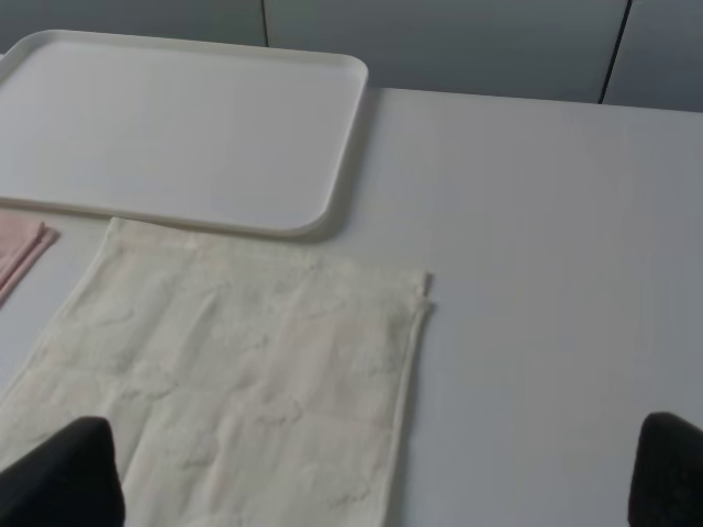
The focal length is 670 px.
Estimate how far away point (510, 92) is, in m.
0.78
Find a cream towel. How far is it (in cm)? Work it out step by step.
Pixel: (243, 374)
Opposite edges: (28, 357), (403, 417)
Apparent span = √((403 − 28)² + (417 − 357)²) = 380 px
Physical span ≈ 24.9 cm
Depth = focal length × physical span / apparent span = 670 × 24.9 / 380 = 43.9 cm
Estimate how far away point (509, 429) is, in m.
0.41
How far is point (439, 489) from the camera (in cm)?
38.8
